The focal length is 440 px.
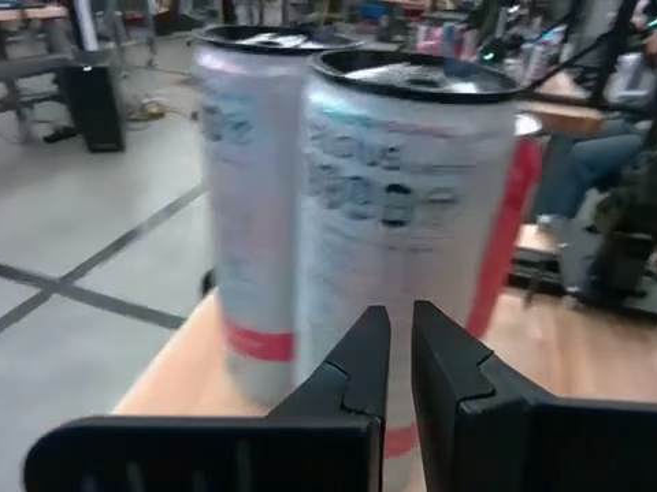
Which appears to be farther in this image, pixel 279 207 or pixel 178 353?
pixel 178 353

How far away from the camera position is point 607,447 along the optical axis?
0.034 meters

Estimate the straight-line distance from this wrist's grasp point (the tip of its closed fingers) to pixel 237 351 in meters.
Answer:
0.102

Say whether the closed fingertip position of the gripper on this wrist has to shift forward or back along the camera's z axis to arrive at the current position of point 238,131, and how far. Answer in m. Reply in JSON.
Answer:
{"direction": "forward", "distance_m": 0.031}

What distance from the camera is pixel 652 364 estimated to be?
440 millimetres

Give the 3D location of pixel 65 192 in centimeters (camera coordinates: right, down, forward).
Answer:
(-144.1, -29.6, 247.8)

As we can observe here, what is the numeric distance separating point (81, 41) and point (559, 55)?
10.468ft

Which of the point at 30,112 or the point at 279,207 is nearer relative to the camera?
the point at 279,207

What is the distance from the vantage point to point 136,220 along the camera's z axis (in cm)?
226.8

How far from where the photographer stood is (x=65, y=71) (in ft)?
9.022

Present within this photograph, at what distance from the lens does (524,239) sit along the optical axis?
2.047 ft

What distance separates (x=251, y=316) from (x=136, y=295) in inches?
69.54

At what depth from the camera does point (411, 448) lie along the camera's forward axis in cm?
18.8

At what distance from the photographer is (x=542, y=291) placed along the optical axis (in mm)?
534

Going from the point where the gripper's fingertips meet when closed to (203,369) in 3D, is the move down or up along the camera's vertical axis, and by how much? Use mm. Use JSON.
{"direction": "down", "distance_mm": 42}

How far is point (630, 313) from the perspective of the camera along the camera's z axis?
492 millimetres

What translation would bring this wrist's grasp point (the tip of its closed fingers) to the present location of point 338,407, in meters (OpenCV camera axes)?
(-0.013, 0.002, -0.050)

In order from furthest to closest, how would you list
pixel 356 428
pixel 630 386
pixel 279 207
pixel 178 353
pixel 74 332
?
pixel 74 332, pixel 630 386, pixel 178 353, pixel 279 207, pixel 356 428

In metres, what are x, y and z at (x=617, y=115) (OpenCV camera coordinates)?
(0.954, -0.431, 1.411)

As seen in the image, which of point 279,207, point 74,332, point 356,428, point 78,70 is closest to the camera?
point 356,428

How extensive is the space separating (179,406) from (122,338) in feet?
5.065

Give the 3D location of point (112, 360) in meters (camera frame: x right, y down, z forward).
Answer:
(-0.715, 0.380, 1.495)

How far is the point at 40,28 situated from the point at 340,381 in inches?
153.42

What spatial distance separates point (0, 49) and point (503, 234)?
3.684 meters

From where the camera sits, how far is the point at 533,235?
633 mm

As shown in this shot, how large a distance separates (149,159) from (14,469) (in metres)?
2.118

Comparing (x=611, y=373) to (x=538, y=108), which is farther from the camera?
(x=538, y=108)
